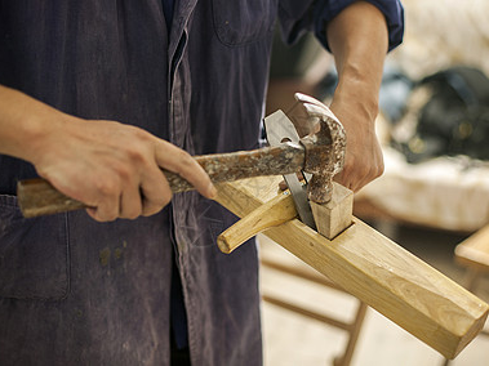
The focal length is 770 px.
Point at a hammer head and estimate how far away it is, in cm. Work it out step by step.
Pixel: (323, 148)
Endpoints: (319, 101), (325, 201)
Size in the image = sqrt((325 - 319)^2 + (201 - 101)^2) = 100 px
Real size ≈ 9.0 cm
Distance from the camera = focal length * real size / size in the image = 770 * 9.0 / 100 = 69.3 cm
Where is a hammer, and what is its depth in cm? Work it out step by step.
Pixel: (234, 166)
Endpoints: (19, 202), (345, 146)
Size in the image = sqrt((345 - 19)^2 + (202 - 146)^2) = 331 px
Real size ≈ 29.0 cm
Distance from the camera = focal length * real size / size in the image = 770 * 29.0 / 331 = 67.5 cm
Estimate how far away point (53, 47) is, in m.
0.714
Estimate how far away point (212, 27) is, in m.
0.801
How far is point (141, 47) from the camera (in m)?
0.759
